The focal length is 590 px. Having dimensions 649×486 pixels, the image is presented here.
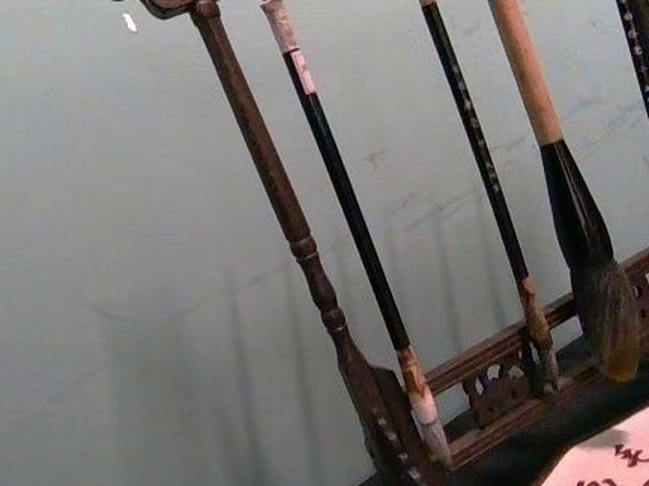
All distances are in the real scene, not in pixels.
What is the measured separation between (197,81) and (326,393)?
211mm

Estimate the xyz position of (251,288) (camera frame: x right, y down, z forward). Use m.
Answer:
(-0.048, 0.030, 0.386)

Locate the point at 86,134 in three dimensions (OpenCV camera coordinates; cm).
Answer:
(-13.6, -6.2, 33.5)

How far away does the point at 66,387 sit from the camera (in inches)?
13.63

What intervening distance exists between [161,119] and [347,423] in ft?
0.739

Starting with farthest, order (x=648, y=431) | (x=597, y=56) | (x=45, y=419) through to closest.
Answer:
(x=597, y=56)
(x=45, y=419)
(x=648, y=431)

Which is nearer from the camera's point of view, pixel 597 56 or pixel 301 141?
pixel 301 141

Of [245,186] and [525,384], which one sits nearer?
[525,384]

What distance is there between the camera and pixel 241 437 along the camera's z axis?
37.8 centimetres

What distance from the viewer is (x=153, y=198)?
357 millimetres

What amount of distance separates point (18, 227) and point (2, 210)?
12 mm

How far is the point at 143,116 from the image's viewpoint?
1.145 feet

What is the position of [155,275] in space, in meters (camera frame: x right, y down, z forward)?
(-0.105, 0.020, 0.362)

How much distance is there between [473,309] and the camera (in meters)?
0.438

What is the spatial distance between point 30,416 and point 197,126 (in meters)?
0.202

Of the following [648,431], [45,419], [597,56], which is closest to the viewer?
[648,431]

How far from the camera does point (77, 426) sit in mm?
350

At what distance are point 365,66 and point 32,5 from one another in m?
0.204

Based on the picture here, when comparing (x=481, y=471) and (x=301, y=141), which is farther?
(x=301, y=141)

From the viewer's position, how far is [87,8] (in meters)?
0.326

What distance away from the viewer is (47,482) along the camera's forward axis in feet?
1.133

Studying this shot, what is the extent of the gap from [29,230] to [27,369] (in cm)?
8.3

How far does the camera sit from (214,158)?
0.370 meters
